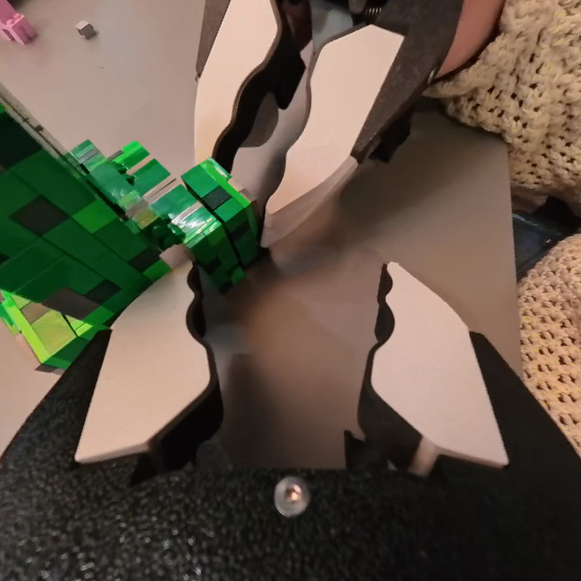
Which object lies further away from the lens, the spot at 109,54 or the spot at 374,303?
The spot at 109,54.
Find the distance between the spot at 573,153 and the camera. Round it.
I'd say 7 inches.
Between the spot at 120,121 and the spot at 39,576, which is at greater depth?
The spot at 120,121 is farther.
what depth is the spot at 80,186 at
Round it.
Roughly 3 inches from the viewpoint.
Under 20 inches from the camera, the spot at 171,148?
Yes
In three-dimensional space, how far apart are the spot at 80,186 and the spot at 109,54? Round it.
Straight line: 10 inches.
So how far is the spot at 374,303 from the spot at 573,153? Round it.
About 6 inches.
